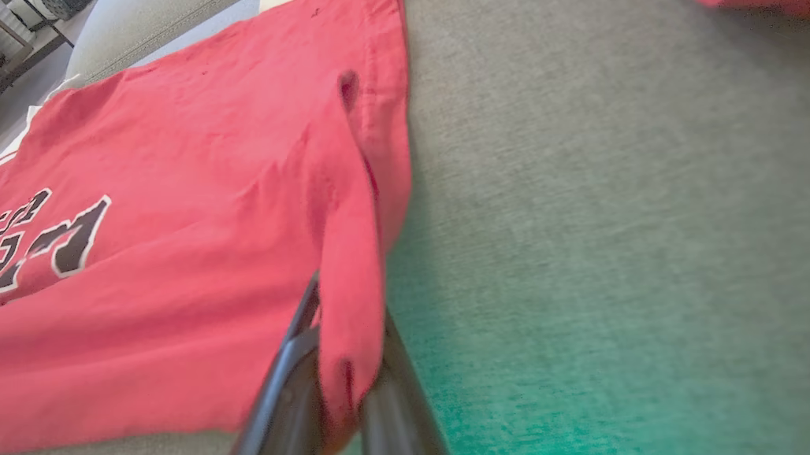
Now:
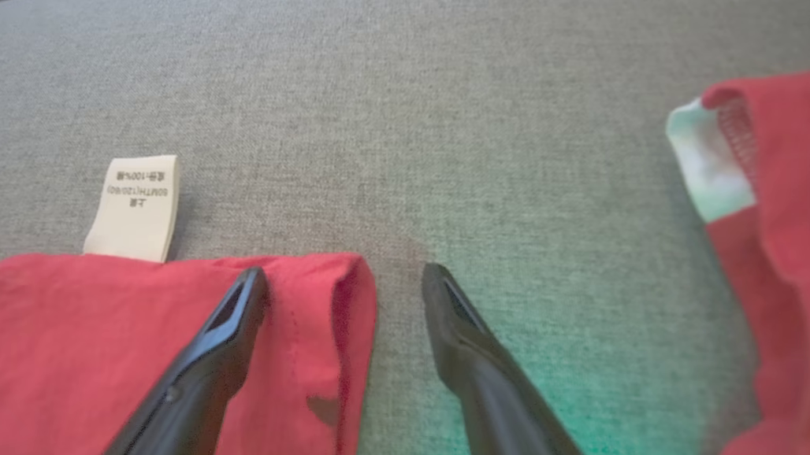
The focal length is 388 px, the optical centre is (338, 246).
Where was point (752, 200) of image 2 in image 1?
out of view
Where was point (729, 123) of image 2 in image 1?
out of view
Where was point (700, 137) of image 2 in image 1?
out of view
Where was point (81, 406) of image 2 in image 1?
[294, 110]
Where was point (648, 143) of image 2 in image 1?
out of view
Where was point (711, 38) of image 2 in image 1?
out of view
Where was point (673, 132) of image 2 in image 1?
out of view
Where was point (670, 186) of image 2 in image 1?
out of view
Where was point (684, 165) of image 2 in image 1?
out of view
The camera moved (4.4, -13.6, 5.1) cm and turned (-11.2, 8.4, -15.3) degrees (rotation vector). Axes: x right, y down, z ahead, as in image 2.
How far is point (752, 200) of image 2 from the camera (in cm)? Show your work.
Same point in image 1: out of view, so can't triangulate
Depth by eye ~ 7.6 cm
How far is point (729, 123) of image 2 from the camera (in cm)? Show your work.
Same point in image 1: out of view, so can't triangulate
Depth by eye ~ 8.1 cm
